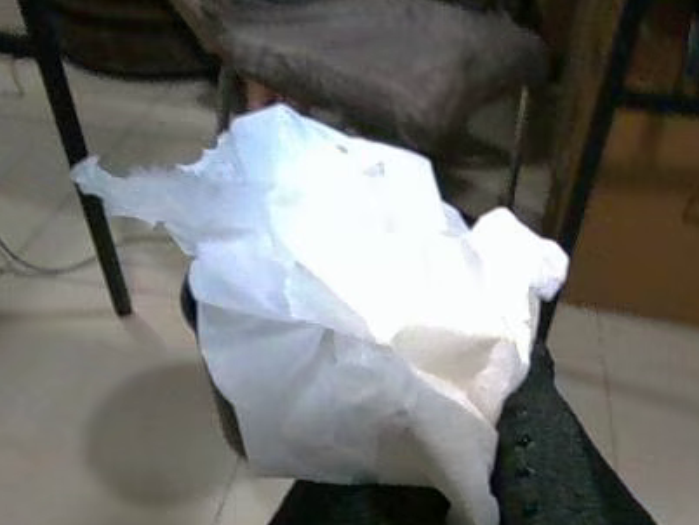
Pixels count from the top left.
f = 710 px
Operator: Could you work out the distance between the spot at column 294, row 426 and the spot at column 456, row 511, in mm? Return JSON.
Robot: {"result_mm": 16}
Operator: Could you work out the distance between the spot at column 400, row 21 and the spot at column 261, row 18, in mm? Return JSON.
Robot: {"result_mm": 230}
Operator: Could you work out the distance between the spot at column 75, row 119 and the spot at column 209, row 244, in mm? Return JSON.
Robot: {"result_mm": 1047}
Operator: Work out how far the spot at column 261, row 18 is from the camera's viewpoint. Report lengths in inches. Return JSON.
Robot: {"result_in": 47.5}
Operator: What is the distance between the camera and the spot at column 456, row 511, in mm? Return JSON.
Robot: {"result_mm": 59}
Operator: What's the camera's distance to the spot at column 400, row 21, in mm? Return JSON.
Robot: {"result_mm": 1210}
